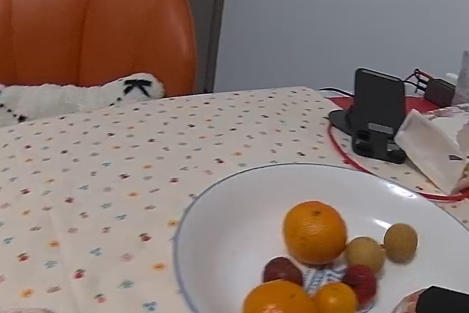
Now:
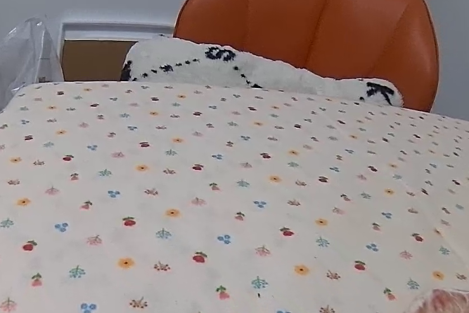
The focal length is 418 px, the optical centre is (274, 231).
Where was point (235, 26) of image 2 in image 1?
[5, 61]
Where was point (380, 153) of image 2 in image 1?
[47, 170]
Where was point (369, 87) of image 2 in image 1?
[126, 85]
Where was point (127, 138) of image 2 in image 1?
out of view
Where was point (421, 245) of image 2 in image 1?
[25, 264]
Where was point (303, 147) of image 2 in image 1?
out of view
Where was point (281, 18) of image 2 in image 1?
[46, 41]
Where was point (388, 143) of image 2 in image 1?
[65, 154]
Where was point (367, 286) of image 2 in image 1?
out of view
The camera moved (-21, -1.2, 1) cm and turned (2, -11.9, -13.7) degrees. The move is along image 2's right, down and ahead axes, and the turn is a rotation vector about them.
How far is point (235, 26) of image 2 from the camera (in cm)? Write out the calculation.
Same point in image 1: (5, 61)
Lens distortion: too large to triangulate
Depth ≈ 70.0 cm
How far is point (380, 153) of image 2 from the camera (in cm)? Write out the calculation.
Same point in image 1: (47, 170)
Lens distortion: too large to triangulate
Depth ≈ 36.1 cm
